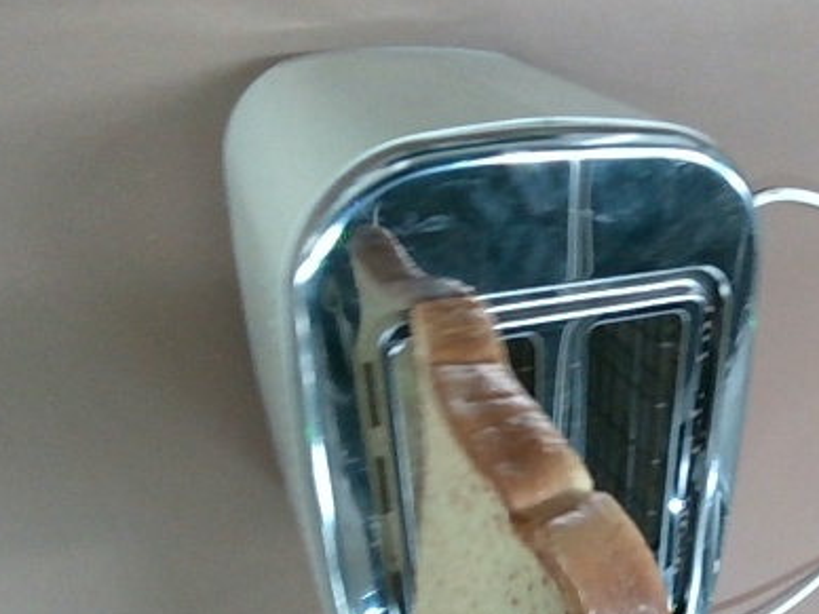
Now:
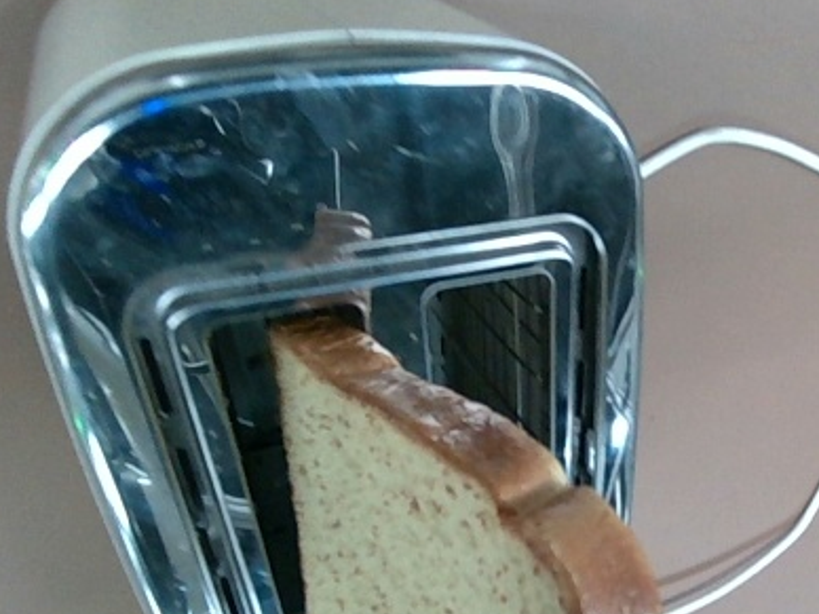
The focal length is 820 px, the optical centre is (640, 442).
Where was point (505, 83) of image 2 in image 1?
[665, 157]
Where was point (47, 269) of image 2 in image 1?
[314, 307]
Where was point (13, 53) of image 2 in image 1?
[199, 126]
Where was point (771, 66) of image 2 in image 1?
out of view
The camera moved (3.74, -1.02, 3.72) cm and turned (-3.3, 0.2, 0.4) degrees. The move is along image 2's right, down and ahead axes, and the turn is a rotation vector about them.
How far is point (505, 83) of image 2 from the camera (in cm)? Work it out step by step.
Match in image 1: (665, 157)
Lens distortion: small
Corrected for the turn = (665, 157) rotated by (3.3, -0.2, -0.4) degrees = (660, 103)
Disparity in x = 660 - 505 = 155 px
Pixels from centre = 660 - 640 = 20 px
Depth = (focal length × move right - pixels from centre × move ahead) / disparity = (820 × 3.74 - 20 × 3.72) / 155 = (3066.8 - 74.4) / 155 = 2992.4 / 155 = 19.3 cm
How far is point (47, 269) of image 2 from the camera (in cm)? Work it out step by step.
Match in image 1: (314, 307)
Lens distortion: too large to triangulate
Estimated depth ≈ 16.6 cm
